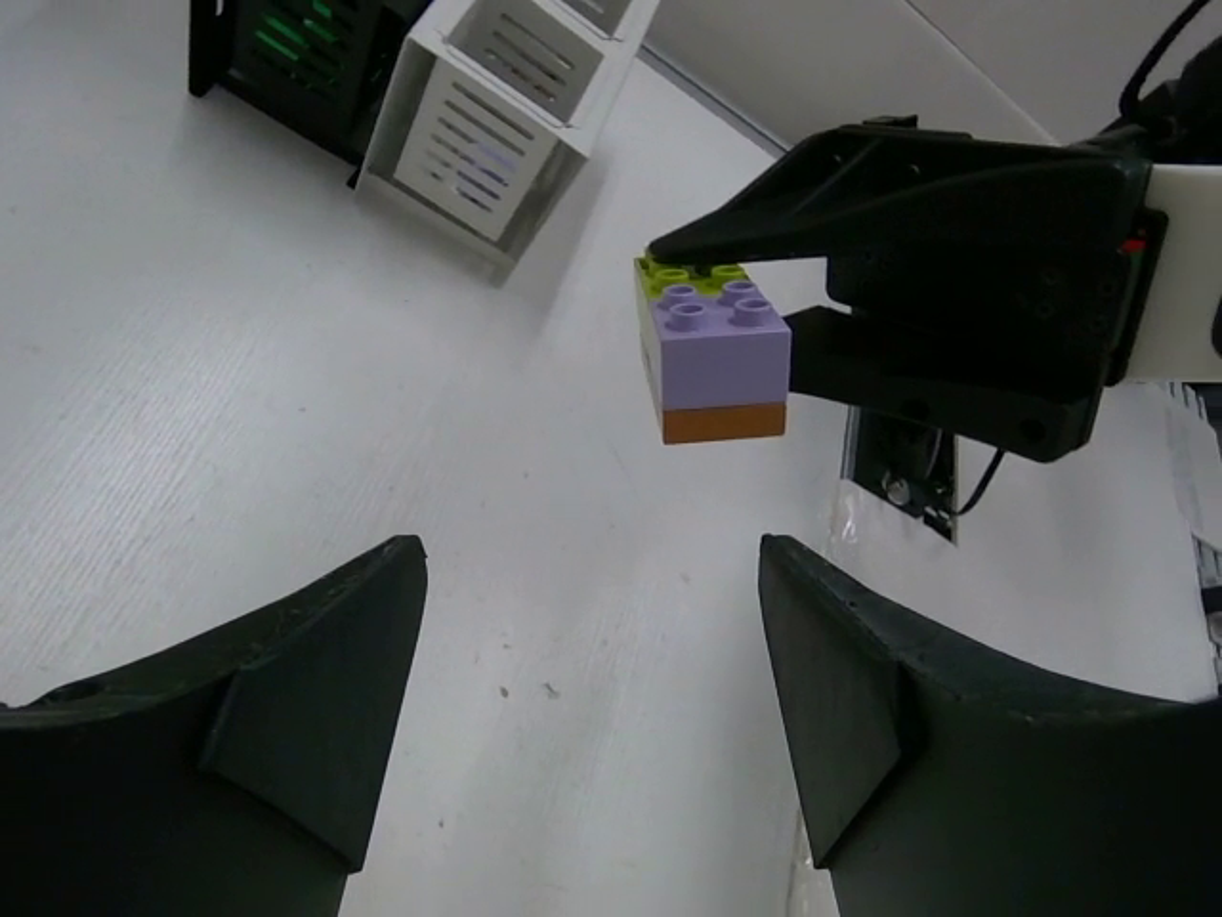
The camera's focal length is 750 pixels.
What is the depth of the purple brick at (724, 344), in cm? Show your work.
True size: about 3.1 cm
Edges: (660, 349), (790, 339)
Apparent size = sqrt((790 - 660)^2 + (349 - 339)^2) = 130 px
Distance from the camera = focal length * true size / apparent size = 750 * 3.1 / 130 = 17.9 cm
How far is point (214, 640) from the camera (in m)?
0.093
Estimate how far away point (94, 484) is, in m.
0.345
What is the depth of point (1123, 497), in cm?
80.3
